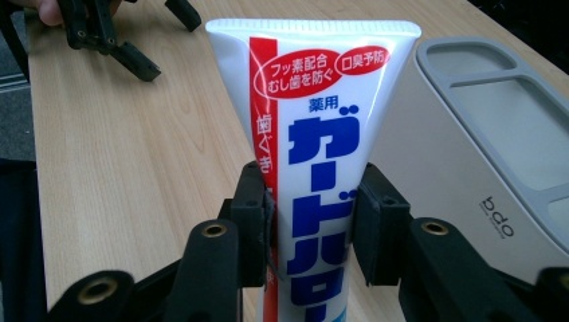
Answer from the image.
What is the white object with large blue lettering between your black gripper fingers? A tube of toothpaste
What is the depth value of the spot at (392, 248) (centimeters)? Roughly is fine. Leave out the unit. 8
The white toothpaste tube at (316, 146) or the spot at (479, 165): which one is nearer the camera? white toothpaste tube at (316, 146)
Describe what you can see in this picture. A black gripper holds a white toothpaste tube with Japanese lettering above a light wooden table, with a beige and grey 'bdo' item on the right and another black gripper-like part at the upper left.
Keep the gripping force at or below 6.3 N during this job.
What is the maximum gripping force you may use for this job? 6.3 N
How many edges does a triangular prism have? Nine
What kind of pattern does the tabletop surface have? A light wood grain
